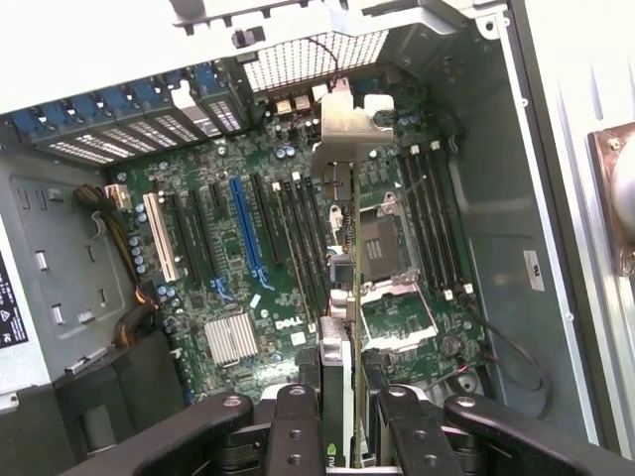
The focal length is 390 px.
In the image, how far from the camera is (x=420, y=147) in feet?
1.23

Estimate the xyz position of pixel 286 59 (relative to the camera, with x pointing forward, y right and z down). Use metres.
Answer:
(0.290, -0.023, -0.137)

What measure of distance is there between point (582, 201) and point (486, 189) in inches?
6.74

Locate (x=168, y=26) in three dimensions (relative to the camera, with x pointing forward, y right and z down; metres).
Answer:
(0.391, -0.150, -0.219)

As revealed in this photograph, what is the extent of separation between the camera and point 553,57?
0.40 metres

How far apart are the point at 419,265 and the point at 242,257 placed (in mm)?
175

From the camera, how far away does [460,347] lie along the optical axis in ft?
1.29

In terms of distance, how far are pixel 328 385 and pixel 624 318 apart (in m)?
0.46

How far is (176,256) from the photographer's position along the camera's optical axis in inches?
14.95

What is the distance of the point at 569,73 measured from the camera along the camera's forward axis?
408 millimetres

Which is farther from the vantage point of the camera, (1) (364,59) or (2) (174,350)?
(2) (174,350)

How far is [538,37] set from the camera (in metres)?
0.23

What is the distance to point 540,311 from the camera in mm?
280

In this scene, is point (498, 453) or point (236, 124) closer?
point (498, 453)

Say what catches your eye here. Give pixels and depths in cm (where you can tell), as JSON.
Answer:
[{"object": "motherboard", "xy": [248, 327], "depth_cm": 37.8}, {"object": "gpu", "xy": [340, 357]}]

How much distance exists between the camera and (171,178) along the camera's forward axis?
0.38m

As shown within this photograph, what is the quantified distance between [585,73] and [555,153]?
0.830 feet

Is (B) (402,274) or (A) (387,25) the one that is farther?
(B) (402,274)
